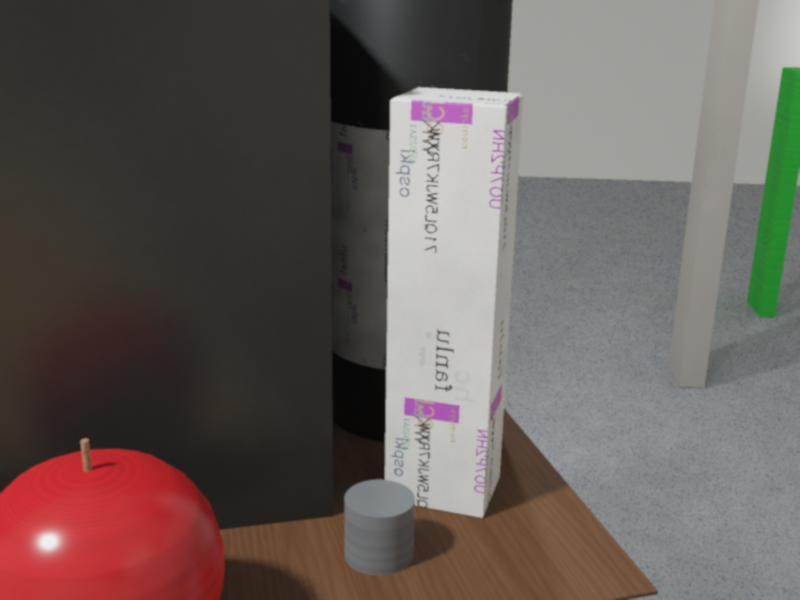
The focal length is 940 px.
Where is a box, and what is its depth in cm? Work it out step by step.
Pixel: (450, 291)
Edges: (431, 508), (457, 90)
Size in pixels = √((457 − 431)² + (508 − 90)²) = 419 px
Physical size ≈ 17.8 cm
Distance from the camera = focal length × physical size / size in pixels = 940 × 17.8 / 419 = 39.9 cm
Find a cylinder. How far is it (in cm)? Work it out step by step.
Pixel: (379, 527)
Edges: (379, 480), (379, 574)
Size in pixels = 574 − 480 = 94 px
Physical size ≈ 3.7 cm
Distance from the camera = focal length × physical size / size in pixels = 940 × 3.7 / 94 = 37.0 cm
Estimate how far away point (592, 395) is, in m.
2.487
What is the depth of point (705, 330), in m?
2.480
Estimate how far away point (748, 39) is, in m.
2.228
